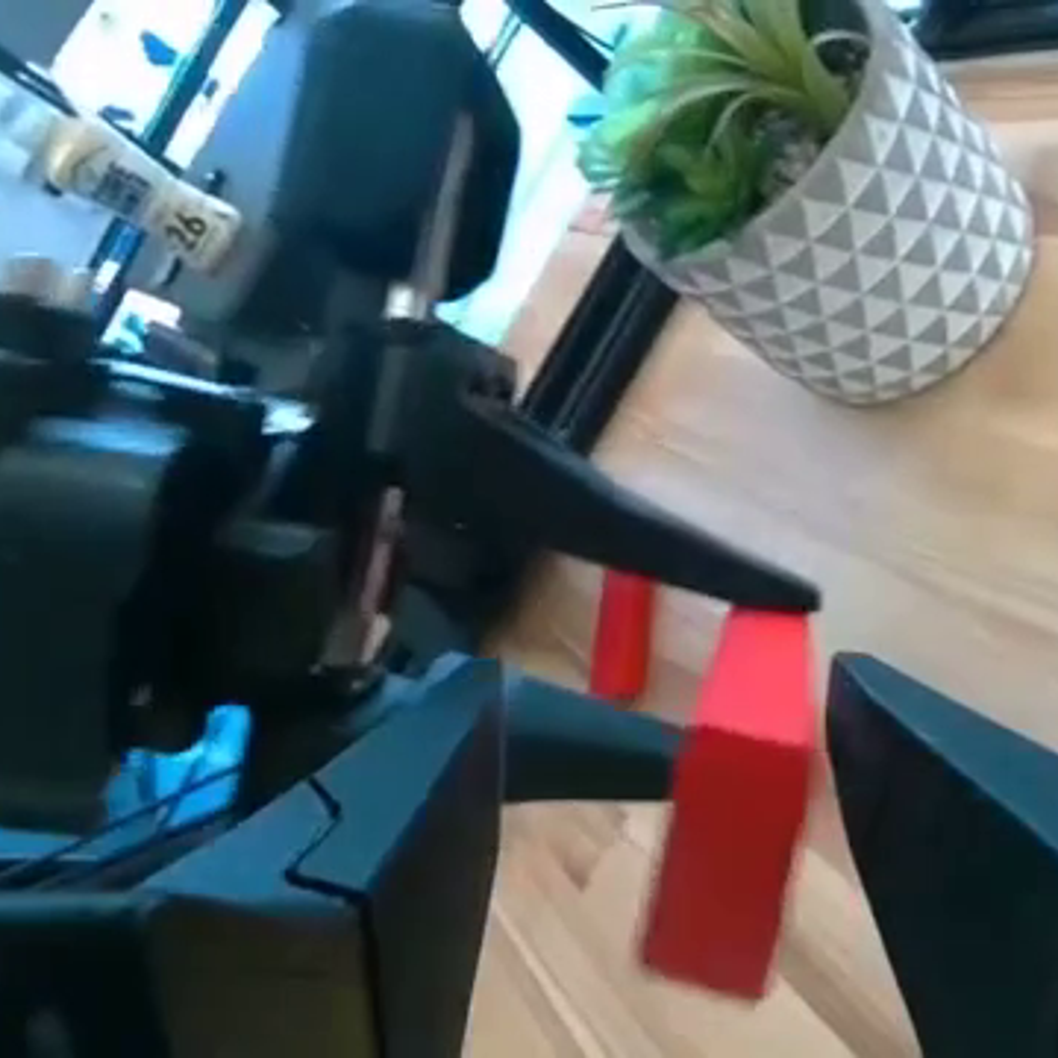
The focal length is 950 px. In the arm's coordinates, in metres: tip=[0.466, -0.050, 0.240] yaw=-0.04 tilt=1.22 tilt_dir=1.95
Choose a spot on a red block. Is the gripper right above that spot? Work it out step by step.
Red block: at (747, 762)
Going straight down, the gripper lands at: (717, 715)
Error right in the picture: about 0.007 m
Error up in the picture: about -0.011 m
Picture right, in the arm's axes = (cos(yaw), sin(yaw)) = (cos(-0.04), sin(-0.04)) = (0.999, -0.040)
Picture up, in the arm's axes = (-sin(yaw), cos(yaw)) = (0.040, 0.999)
Move = error right * picture right + error up * picture up = 0.007 * (0.999, -0.040) + (-0.011) * (0.040, 0.999) = (0.007, -0.011) m
Target = tip + move = (0.466, -0.050) + (0.007, -0.011) = (0.473, -0.061) m
Length of the move = sqrt(0.007^2 + (-0.011)^2) = 0.013 m
Lined up (within 0.02 m)? 0.013 < 0.02, so yes
